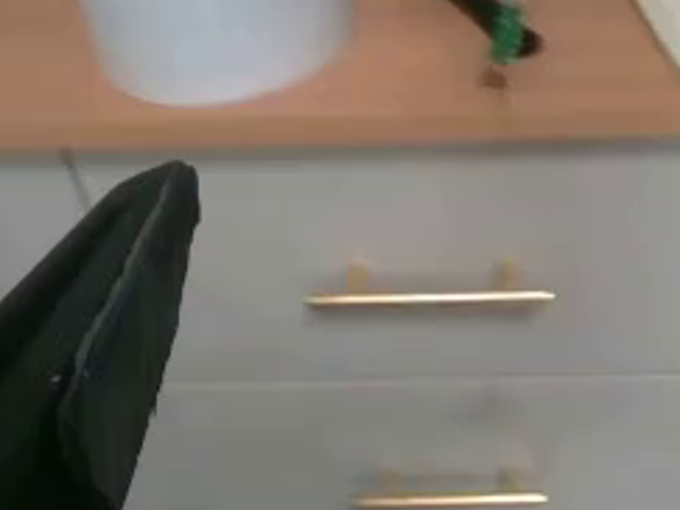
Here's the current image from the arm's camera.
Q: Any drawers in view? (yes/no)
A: yes
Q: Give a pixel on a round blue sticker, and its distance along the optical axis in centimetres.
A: not in view
